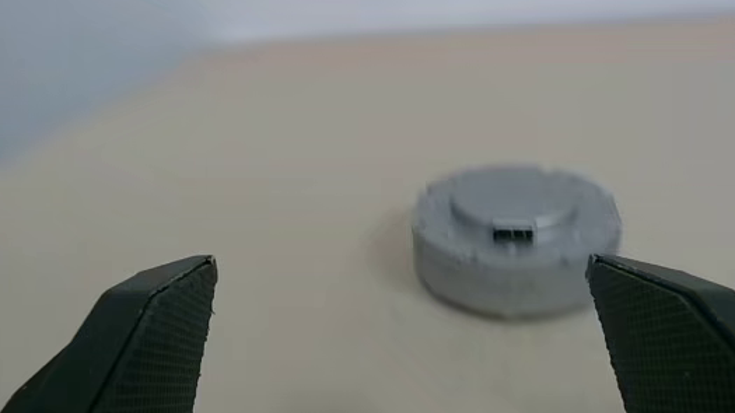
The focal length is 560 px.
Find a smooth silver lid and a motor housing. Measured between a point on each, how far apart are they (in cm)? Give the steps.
Smooth silver lid: pixel (515, 199), depth ≈ 20.9 cm
Motor housing: pixel (515, 270), depth ≈ 18.8 cm
Difference in the image plane ≈ 2.6 cm
Depth difference = 20.9 - 18.8 = 2.1 cm
Distance = √(difference in the image plane² + depth difference²) = √(2.6² + 2.1²) = 3.3 cm
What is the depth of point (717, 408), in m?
0.067
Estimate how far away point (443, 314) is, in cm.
20.6
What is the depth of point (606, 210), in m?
0.208
